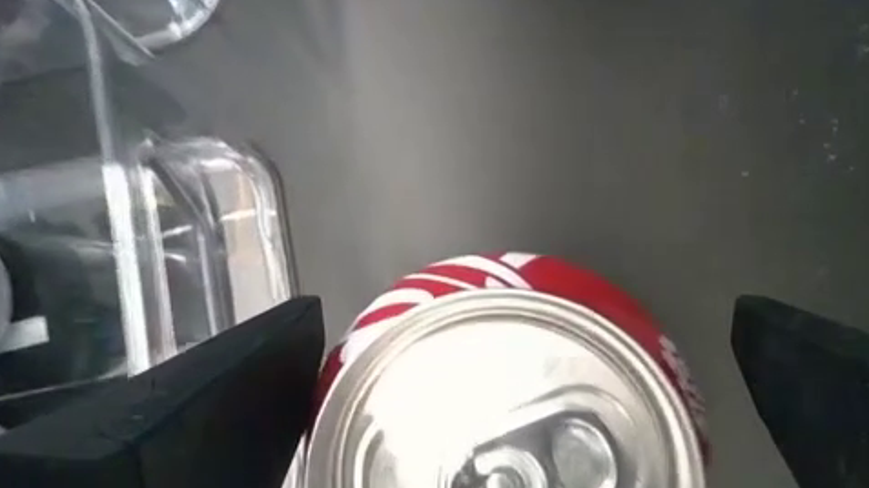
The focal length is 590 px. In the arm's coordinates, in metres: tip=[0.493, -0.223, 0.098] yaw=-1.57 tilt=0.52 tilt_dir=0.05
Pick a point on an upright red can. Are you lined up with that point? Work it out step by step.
Upright red can: at (514, 410)
Going straight down, the gripper lands at: (537, 327)
Error right in the image ≈ -0.005 m
Error up in the image ≈ -0.011 m
Image right, in the arm's axes = (cos(yaw), sin(yaw)) = (cos(-1.57), sin(-1.57)) = (0.001, -1.000)
Image up, in the arm's axes = (-sin(yaw), cos(yaw)) = (1.000, 0.001)
Move = error right × image right + error up × image up = -0.005 × (0.001, -1.000) + (-0.011) × (1.000, 0.001) = (-0.011, 0.005) m
New position = tip + move = (0.493, -0.223) + (-0.011, 0.005) = (0.482, -0.218) m
Distance to move = √((-0.011)² + 0.005²) = 0.012 m
Lined up (within 0.02 m)? 0.012 < 0.02, so yes
